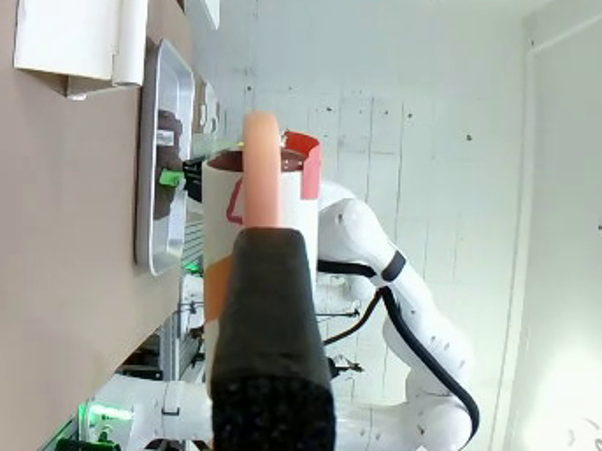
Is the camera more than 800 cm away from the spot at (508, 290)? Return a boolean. false
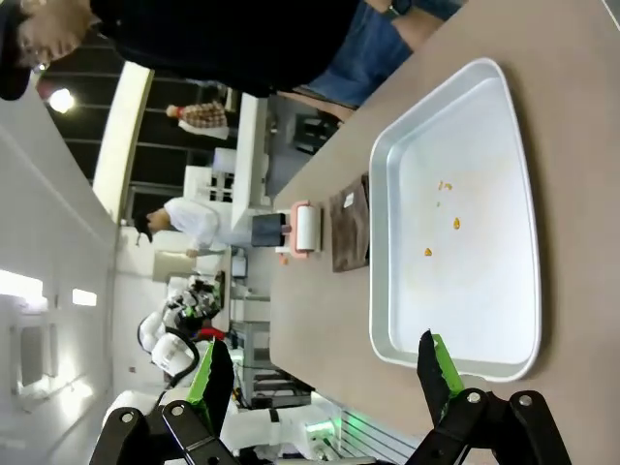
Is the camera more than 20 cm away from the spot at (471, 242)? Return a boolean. true
